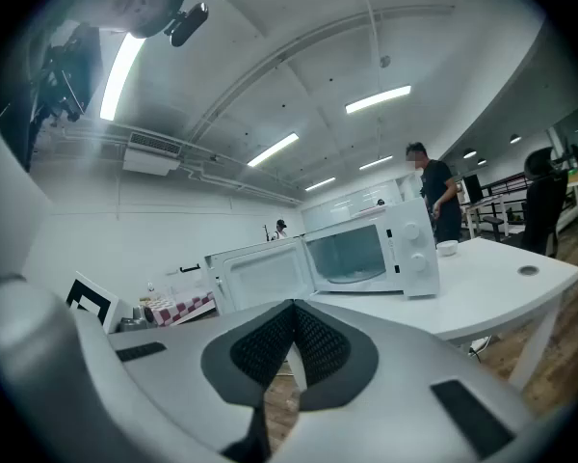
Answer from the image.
Input: What distance is point (x=253, y=138) from the camera at?
Output: about 3.05 m
Input: What's the distance from my viewpoint to point (x=226, y=136)?
Output: about 2.76 m
Input: Relative to point (x=328, y=244), how far back does point (x=182, y=236) sit?
Output: about 1.87 m
Input: Please determine how far apart point (x=253, y=138) and point (x=322, y=252) are.
Output: about 3.44 m
Input: Find out if point (x=334, y=136) is farther than 1.6 m from the camera
Write 1 for yes and 0 for no.
Output: 1
Input: Say the depth of point (x=360, y=144).
Output: about 3.94 m
Input: How distant is point (x=182, y=236) from point (x=334, y=136)?
Output: about 4.45 m
Input: From this vantage point, how far off is point (x=322, y=252)?
Output: about 0.66 m
